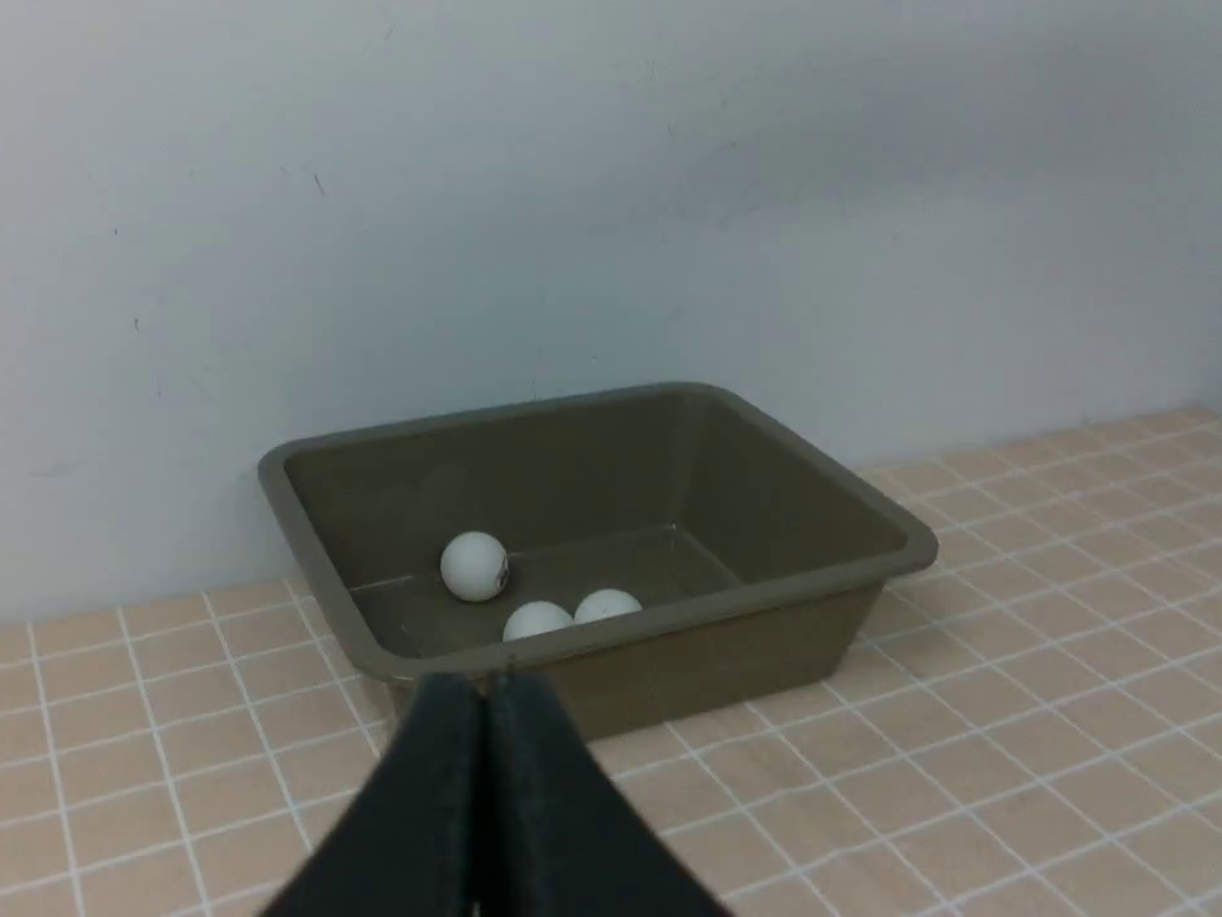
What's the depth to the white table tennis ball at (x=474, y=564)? 65.2 cm
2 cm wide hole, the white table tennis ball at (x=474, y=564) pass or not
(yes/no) no
